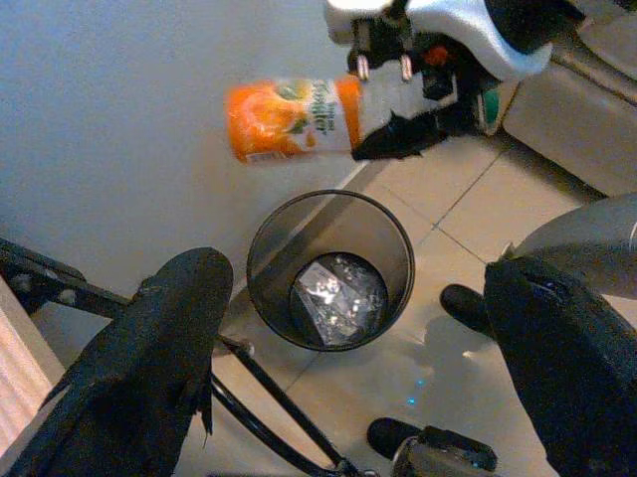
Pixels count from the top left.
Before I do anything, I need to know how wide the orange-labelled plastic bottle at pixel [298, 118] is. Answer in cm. The orange-labelled plastic bottle at pixel [298, 118]: about 5.0 cm.
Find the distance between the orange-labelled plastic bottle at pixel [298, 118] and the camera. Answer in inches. It's about 10.2 in away.
